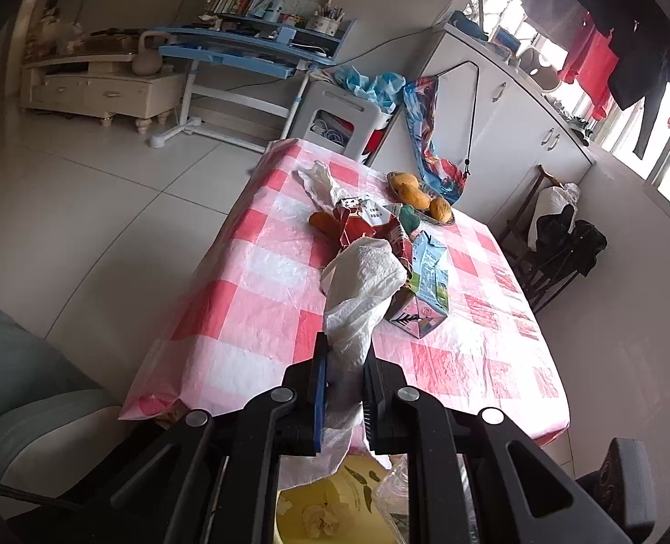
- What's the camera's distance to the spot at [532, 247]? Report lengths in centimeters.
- The depth is 113.6 centimeters.
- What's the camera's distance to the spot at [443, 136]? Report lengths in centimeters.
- 112.8 centimeters.
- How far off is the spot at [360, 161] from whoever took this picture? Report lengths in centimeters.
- Roughly 120.5 centimeters from the viewpoint.
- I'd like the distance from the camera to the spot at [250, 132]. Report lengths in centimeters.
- Roughly 138.3 centimeters.
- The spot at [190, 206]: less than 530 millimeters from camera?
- no
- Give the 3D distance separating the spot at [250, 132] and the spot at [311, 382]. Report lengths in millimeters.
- Estimated: 1612 millimeters.
